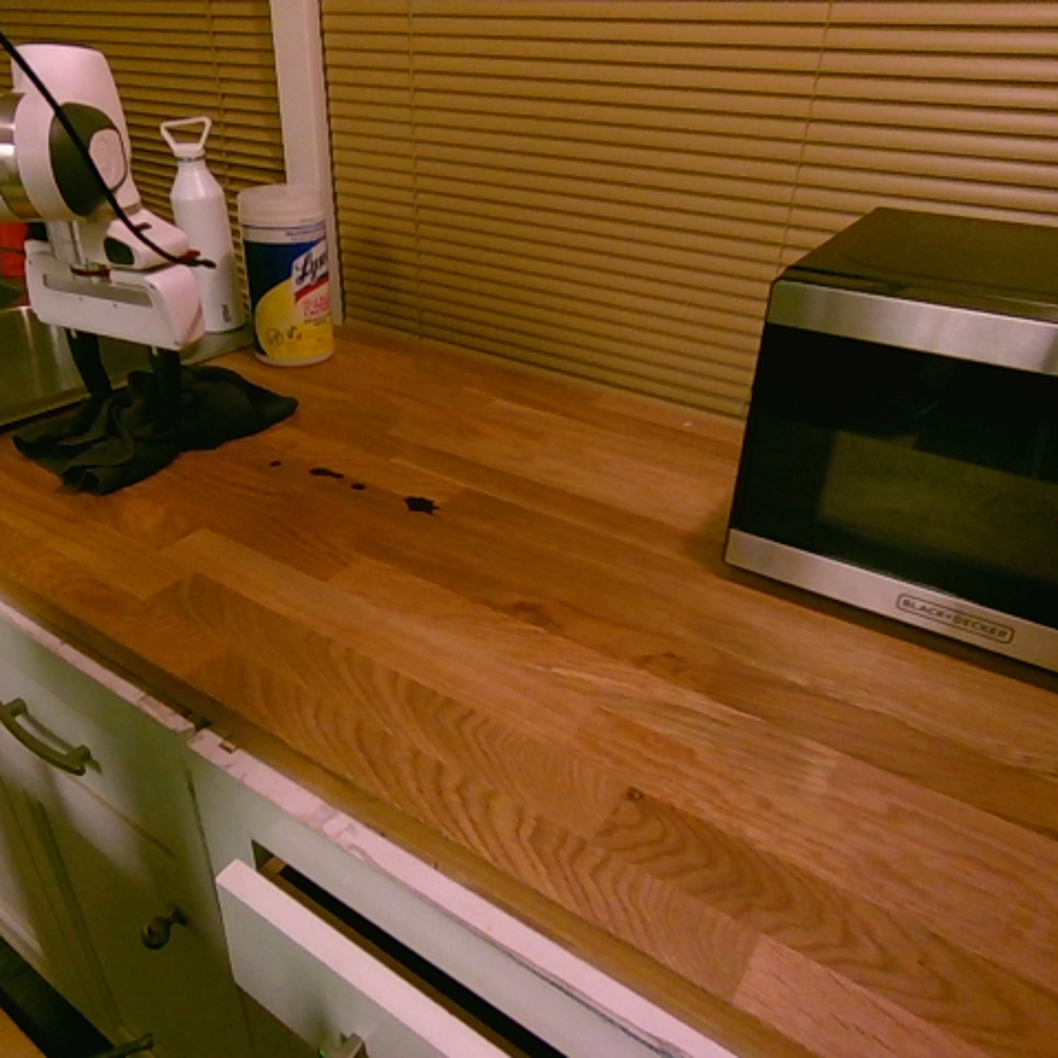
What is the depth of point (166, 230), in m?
0.805
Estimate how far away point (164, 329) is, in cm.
81.1
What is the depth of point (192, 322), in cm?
81.9
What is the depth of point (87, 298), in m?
0.841
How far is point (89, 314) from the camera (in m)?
0.850
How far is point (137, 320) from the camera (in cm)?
82.3
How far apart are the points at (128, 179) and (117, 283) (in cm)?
9.3
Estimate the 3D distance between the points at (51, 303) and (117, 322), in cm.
8.8
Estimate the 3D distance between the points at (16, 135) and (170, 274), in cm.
16.9
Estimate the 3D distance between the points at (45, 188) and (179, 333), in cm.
17.0
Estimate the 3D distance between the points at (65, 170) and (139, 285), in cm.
13.9
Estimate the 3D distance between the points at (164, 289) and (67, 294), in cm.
13.5
